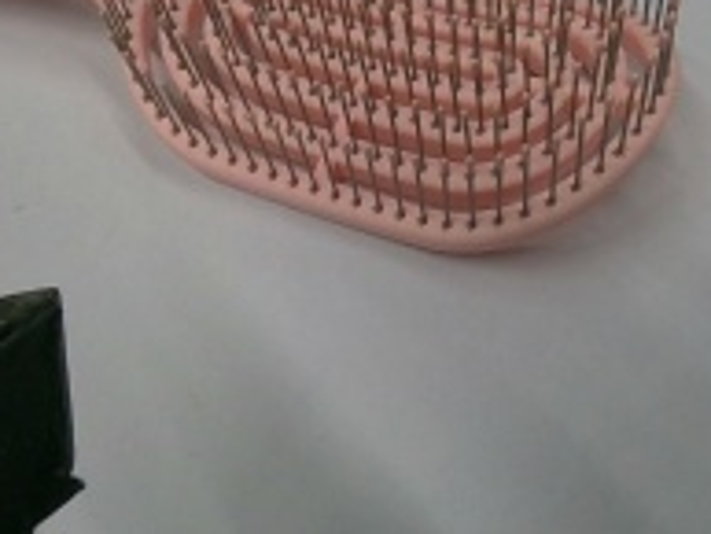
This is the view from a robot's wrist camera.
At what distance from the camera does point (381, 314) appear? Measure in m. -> Around 0.151 m.
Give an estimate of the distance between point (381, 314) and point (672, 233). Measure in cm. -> Close to 5.8 cm.
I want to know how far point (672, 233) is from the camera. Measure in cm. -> 15.1 cm.
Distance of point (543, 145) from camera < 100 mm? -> no
